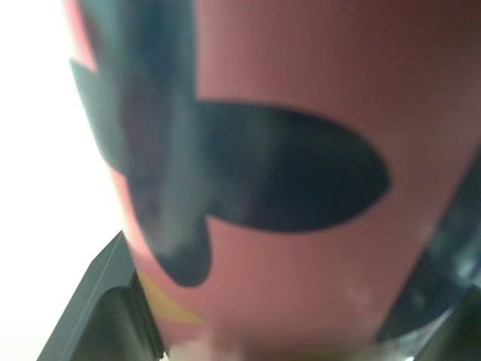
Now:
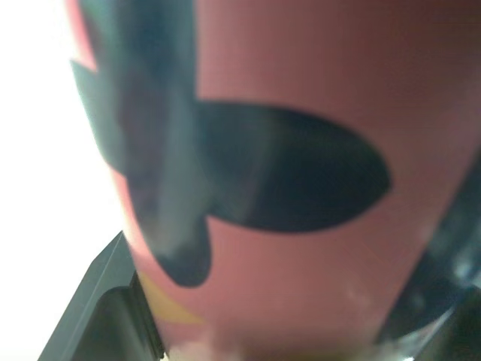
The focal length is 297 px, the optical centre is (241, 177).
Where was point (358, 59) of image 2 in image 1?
[347, 60]
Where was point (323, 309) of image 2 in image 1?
[320, 305]
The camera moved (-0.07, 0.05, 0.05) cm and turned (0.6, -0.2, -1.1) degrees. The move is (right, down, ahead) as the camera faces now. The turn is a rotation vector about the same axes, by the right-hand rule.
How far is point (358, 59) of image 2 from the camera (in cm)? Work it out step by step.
Match in image 1: (347, 60)
Lens distortion: small
With the camera's turn undone = (347, 60) rotated by (-0.6, 0.2, 1.1) degrees = (350, 65)
Disparity in x = 350 − 358 = -8 px, too small to triangulate
Depth by eye ≈ 3.2 cm
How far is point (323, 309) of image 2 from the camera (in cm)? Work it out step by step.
Match in image 1: (320, 305)
Lens distortion: small
With the camera's turn undone = (320, 305) rotated by (-0.6, 0.2, 1.1) degrees = (319, 310)
Disparity in x = 319 − 323 = -4 px, too small to triangulate
Depth by eye ≈ 5.6 cm
